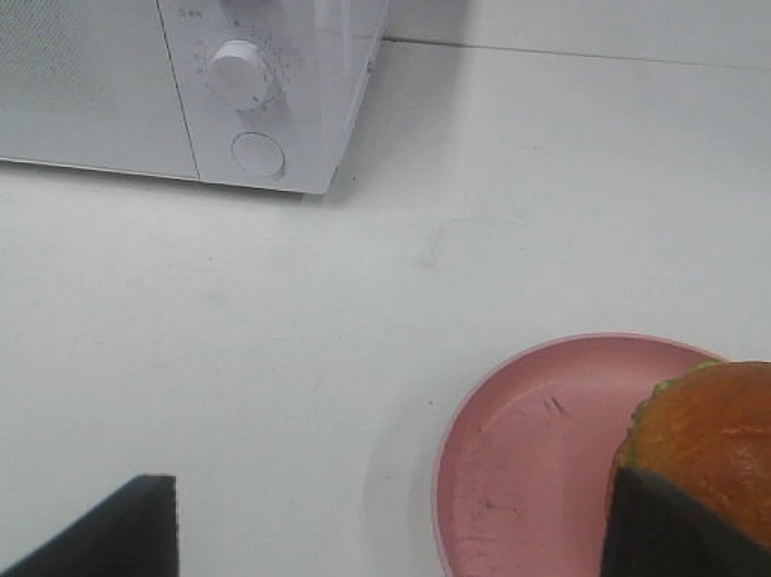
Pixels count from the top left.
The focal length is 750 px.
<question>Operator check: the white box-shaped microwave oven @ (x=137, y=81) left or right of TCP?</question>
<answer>Left.</answer>
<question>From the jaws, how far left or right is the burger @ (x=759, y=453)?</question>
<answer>14.0 centimeters right.</answer>
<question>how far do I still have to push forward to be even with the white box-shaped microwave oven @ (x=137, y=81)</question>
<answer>~40.2 centimeters.</answer>
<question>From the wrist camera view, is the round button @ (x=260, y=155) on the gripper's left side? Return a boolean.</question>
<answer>True</answer>
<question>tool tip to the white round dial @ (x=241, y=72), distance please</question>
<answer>~37.8 centimeters.</answer>
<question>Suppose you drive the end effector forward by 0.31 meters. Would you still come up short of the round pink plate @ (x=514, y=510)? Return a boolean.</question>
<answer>False</answer>
